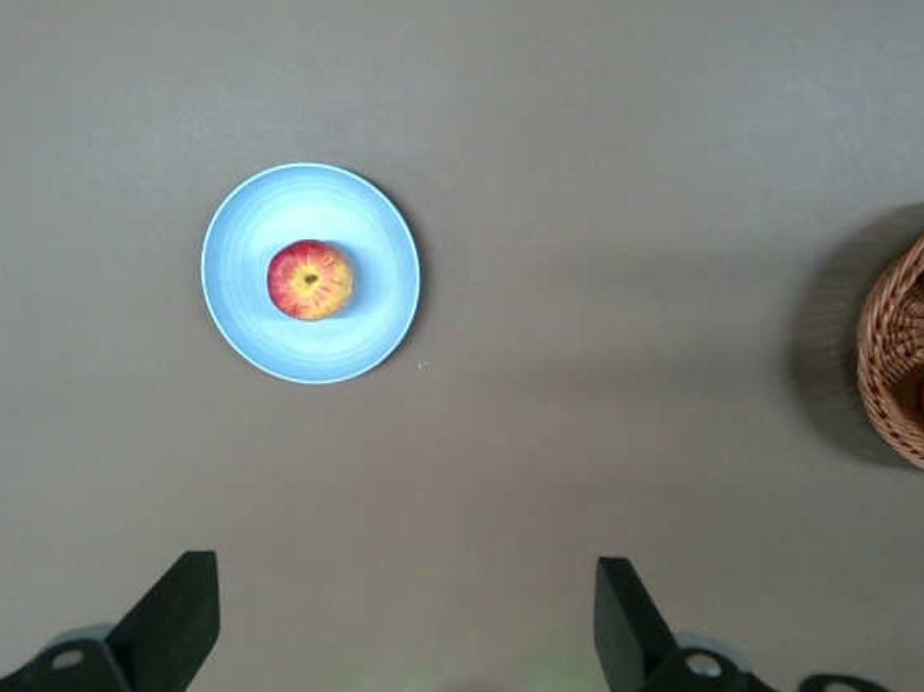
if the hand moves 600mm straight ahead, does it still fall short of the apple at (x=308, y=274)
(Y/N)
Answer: N
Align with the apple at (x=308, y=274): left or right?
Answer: left
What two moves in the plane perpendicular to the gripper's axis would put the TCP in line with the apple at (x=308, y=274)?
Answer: 106mm to the left and 94mm up
